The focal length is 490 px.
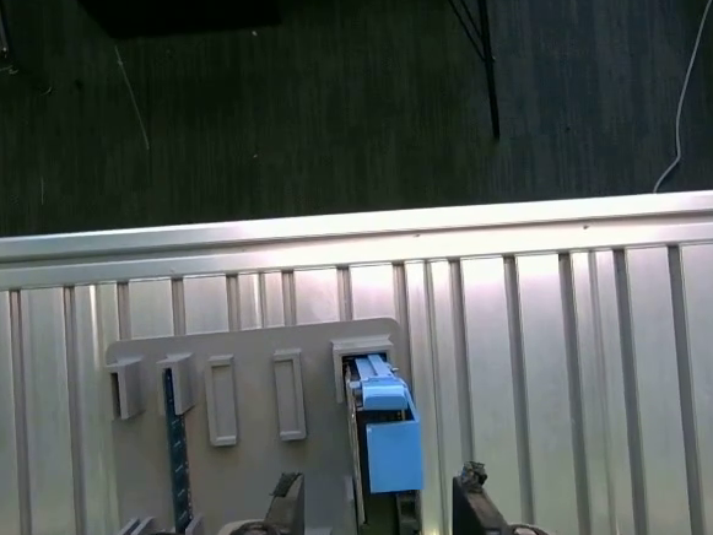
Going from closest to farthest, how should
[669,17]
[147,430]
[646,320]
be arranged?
[147,430], [646,320], [669,17]

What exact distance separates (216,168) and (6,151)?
49.6cm

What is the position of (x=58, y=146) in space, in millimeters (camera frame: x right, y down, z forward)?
(-698, -283, 1113)

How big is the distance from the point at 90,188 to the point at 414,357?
104.1cm

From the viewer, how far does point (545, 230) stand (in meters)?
0.351

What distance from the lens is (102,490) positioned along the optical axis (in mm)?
328

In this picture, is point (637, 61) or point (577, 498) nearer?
point (577, 498)

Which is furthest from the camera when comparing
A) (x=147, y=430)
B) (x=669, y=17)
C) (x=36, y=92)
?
(x=669, y=17)

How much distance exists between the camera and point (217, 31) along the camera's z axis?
1149 millimetres

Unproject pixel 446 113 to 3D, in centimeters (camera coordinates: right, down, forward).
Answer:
(21.0, -36.1, 115.4)

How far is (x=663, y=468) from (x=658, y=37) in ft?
3.979

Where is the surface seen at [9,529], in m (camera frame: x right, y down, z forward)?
(-0.243, 0.183, 0.325)

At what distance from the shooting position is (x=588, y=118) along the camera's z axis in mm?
1167

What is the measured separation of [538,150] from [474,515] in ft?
3.812

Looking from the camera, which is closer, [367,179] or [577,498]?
[577,498]

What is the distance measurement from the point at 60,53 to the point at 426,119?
87.6 centimetres

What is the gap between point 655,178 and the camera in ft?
3.794

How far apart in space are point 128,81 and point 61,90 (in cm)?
15.7

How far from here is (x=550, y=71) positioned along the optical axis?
1.176 m

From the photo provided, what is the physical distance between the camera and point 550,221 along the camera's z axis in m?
0.351

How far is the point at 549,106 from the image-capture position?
1167 mm

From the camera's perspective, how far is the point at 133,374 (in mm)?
316

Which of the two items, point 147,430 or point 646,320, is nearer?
point 147,430
